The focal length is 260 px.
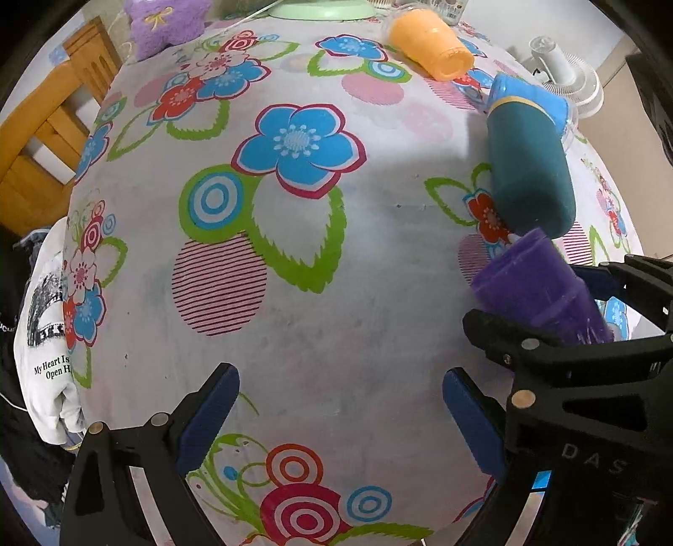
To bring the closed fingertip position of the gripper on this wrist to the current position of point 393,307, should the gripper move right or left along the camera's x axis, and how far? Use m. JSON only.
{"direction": "right", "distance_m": 0.029}

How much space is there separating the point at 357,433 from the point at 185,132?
240 mm

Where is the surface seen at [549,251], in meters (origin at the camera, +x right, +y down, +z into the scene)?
(0.098, -0.019, 0.089)

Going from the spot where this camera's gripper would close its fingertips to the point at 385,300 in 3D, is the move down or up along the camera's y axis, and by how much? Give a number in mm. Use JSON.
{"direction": "up", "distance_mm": 31}

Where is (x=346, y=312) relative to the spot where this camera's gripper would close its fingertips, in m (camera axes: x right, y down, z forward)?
(0.004, -0.025, 0.001)

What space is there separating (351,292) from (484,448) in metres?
0.096

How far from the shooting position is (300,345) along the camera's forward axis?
127 mm

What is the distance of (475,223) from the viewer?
149mm

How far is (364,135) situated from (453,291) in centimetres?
12.1

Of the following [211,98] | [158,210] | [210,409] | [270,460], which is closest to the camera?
[210,409]

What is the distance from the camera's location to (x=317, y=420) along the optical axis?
0.393 feet

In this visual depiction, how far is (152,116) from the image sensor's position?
0.151 m

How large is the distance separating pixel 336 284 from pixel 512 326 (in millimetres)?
88

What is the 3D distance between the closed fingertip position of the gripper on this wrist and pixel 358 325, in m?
0.021

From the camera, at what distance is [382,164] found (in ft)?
0.498

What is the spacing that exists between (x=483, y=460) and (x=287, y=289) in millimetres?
117

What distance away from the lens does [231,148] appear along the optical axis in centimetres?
14.7

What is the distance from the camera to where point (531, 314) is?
95mm

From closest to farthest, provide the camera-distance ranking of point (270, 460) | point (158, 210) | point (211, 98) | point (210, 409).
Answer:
point (210, 409), point (270, 460), point (158, 210), point (211, 98)

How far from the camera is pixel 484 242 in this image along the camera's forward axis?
14.7 cm

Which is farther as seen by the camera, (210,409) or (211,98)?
(211,98)

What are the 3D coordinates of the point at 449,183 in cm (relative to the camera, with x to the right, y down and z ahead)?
(7.6, -7.5, 15.4)

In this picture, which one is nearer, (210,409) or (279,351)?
(210,409)

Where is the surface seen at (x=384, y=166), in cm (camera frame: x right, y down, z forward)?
(3.0, -8.2, 15.1)

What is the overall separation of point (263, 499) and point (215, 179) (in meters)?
0.196

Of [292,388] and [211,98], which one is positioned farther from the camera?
[211,98]

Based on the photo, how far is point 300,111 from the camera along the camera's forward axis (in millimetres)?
158
